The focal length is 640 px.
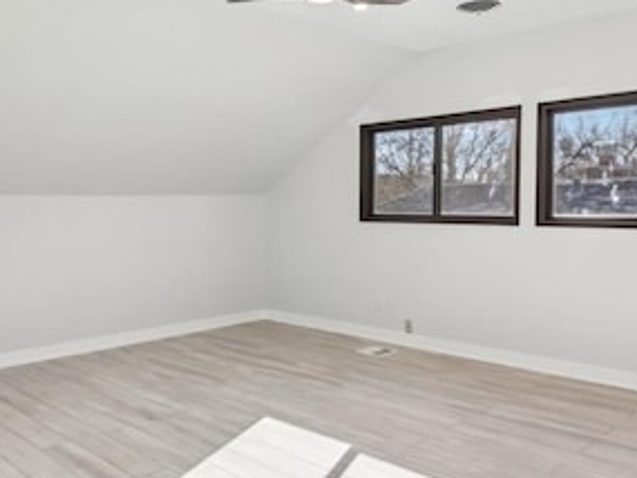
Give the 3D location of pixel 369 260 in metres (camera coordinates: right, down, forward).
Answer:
(0.45, 0.19, 5.92)

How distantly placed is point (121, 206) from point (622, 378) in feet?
13.5

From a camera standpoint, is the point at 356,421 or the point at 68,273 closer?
the point at 356,421

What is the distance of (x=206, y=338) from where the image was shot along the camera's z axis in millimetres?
5859

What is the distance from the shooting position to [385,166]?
5938 millimetres

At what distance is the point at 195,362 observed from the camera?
4.99m

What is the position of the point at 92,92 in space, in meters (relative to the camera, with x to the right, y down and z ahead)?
(-1.56, -1.01, 4.28)

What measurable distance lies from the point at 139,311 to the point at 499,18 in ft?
12.5

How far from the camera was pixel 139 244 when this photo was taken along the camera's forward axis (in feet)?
18.7

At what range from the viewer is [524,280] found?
495 cm

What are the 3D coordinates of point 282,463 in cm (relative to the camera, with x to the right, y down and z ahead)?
(-18, 108, 314)

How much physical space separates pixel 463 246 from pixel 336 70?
1781 mm

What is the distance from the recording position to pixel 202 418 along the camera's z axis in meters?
3.74

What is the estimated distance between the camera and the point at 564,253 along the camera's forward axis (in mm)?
4753

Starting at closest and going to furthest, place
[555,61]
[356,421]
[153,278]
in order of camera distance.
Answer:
[356,421] < [555,61] < [153,278]

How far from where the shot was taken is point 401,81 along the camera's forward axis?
18.5 ft

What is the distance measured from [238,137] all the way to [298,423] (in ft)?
9.07

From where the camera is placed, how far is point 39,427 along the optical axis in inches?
138

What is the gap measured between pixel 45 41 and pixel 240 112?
1847 mm

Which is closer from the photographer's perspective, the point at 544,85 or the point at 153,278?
the point at 544,85

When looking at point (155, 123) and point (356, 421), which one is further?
point (155, 123)

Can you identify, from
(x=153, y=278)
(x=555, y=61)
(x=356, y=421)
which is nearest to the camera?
(x=356, y=421)

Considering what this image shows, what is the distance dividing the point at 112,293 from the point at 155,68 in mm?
2136
